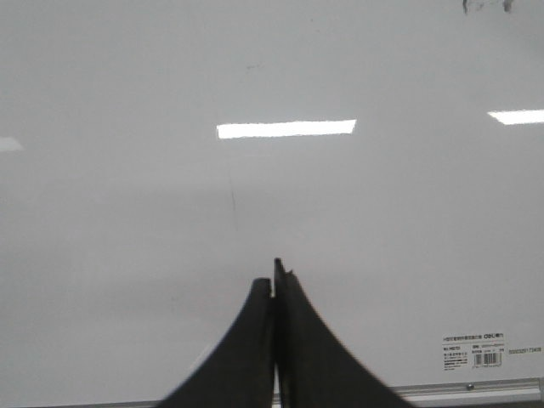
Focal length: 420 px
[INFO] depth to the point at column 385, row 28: 11.9 in
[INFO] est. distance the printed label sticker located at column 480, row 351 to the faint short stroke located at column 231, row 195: 8.9 in
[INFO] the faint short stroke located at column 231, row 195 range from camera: 12.1 in
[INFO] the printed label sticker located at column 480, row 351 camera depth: 12.8 in
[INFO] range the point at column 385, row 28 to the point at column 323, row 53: 1.9 in
